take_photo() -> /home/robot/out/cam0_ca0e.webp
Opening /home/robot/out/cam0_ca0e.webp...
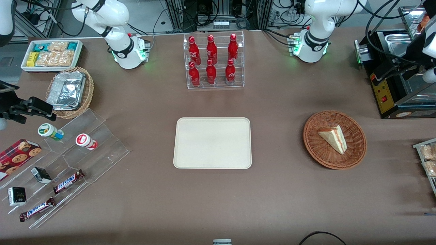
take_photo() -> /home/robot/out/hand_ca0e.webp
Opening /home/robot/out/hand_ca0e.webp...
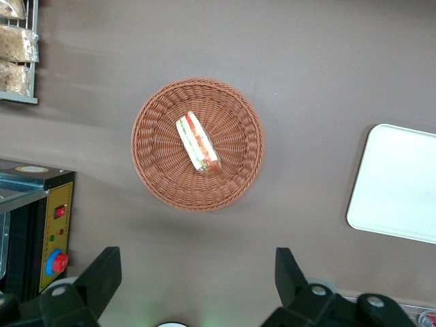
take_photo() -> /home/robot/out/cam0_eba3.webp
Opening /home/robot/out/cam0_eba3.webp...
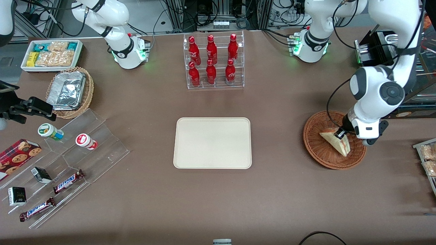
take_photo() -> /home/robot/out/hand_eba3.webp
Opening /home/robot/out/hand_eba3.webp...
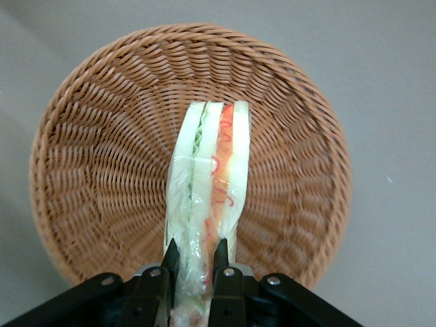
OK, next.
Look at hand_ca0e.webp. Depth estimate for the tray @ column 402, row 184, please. 0.647 m
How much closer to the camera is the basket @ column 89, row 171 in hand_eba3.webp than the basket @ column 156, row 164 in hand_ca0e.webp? 0.341 m
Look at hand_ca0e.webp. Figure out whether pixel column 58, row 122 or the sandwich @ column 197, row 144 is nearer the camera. the sandwich @ column 197, row 144
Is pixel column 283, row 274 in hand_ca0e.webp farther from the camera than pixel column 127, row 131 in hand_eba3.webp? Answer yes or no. no
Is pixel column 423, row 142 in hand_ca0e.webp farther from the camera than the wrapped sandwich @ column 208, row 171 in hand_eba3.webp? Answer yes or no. yes
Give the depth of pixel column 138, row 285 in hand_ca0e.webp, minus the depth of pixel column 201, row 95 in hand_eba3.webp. 0.409 m
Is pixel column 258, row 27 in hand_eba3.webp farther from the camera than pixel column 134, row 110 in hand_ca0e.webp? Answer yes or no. no
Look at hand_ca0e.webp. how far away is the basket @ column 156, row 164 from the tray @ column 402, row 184 0.600 m
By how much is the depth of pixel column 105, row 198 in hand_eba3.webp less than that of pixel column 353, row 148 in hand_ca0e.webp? 0.352 m
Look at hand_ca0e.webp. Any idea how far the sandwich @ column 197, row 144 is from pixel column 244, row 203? 0.208 m
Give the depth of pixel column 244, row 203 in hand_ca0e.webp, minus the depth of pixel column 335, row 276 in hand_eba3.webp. 0.347 m
